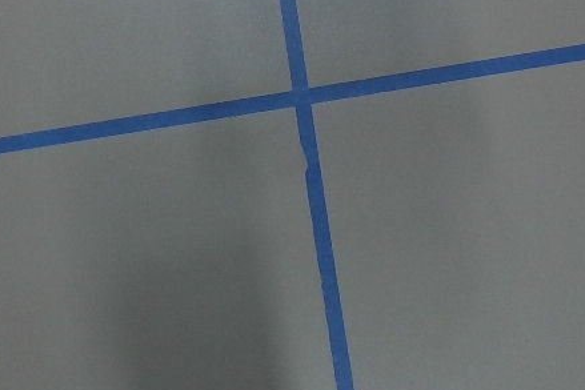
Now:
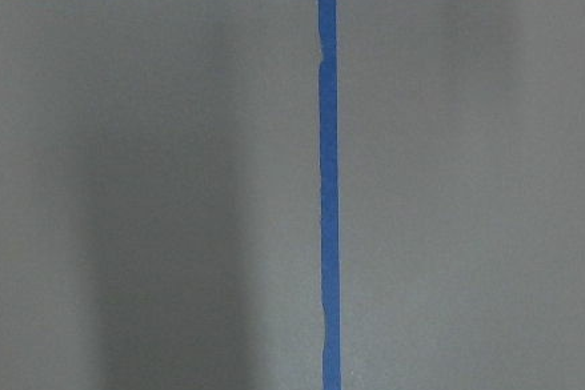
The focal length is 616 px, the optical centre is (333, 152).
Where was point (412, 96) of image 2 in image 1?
[392, 189]
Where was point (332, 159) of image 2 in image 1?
[328, 256]
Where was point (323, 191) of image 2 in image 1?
[324, 287]
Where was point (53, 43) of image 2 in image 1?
[69, 186]
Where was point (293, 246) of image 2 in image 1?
[304, 344]
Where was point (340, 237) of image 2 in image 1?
[346, 329]
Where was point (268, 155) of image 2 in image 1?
[270, 260]
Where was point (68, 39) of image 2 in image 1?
[81, 181]
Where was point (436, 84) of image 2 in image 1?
[412, 175]
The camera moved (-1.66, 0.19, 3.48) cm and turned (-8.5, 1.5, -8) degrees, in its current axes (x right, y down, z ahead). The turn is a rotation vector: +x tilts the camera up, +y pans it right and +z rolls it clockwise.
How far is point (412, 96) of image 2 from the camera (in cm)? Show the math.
In image 1: (392, 189)
Lens distortion: small
Without the rotation = (392, 189) rotated by (8.5, -1.5, 8) degrees = (377, 104)
Disparity in x = 377 - 412 = -35 px
Pixels from centre = 377 - 333 = 44 px
Depth = (focal length × move right - pixels from centre × move ahead) / disparity = (616 × (-1.66) - 44 × 3.48) / (-35) = (-1022.56 - 153.12) / (-35) = -1175.68 / (-35) = 33.6 cm
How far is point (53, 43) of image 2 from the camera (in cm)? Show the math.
In image 1: (69, 186)
Lens distortion: small
Without the rotation = (69, 186) rotated by (8.5, -1.5, 8) degrees = (52, 56)
Disparity in y = 56 - 43 = 13 px
Pixels from centre = 56 - 152 = -96 px
Depth = (focal length × move down - pixels from centre × move ahead) / disparity = (616 × 0.19 - (-96) × 3.48) / 13 = (117.04 - (-334.08)) / 13 = 451.12 / 13 = 34.7 cm
